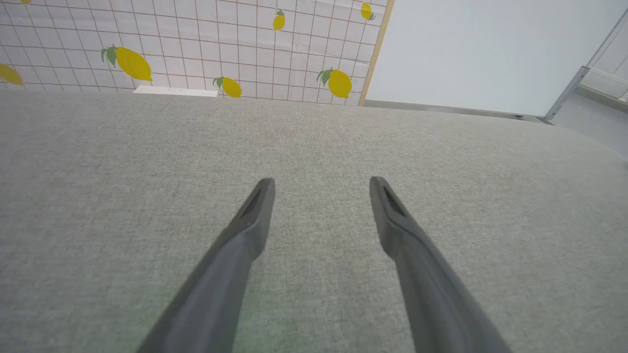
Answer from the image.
Tell me if the point at x=369, y=251 is beyond 20 cm from the camera.
(a) Yes
(b) No
b
Is the distance from the camera to the point at x=551, y=96 greater than the distance to the point at x=381, y=325?
(a) Yes
(b) No
a
Who's farther from the camera here, the point at x=416, y=103 or the point at x=229, y=54?
(a) the point at x=416, y=103
(b) the point at x=229, y=54
a
How far away does the point at x=447, y=62 sit from the point where this was shot?
(a) 147.2 cm
(b) 98.8 cm
(c) 66.3 cm
(d) 44.5 cm
b
Depth of the point at x=474, y=248 from the viewer?
(a) 41.8 cm
(b) 15.1 cm
(c) 25.1 cm
b
If I drew a straight line from the point at x=369, y=251 to the point at x=474, y=248, how long would it be?
(a) 7.2 cm
(b) 14.3 cm
a
